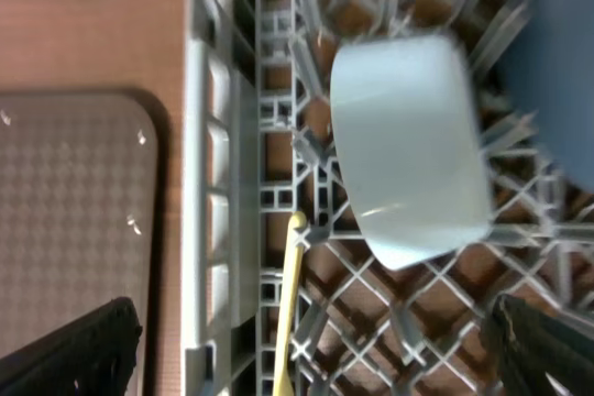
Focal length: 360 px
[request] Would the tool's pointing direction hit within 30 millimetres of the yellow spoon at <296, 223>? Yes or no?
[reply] No
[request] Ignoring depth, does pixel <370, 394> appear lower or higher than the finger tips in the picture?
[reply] Lower
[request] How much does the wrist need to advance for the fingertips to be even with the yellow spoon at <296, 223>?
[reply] Approx. 13.4 centimetres
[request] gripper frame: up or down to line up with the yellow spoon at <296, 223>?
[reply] Down
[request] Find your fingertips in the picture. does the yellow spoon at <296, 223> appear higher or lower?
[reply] Higher
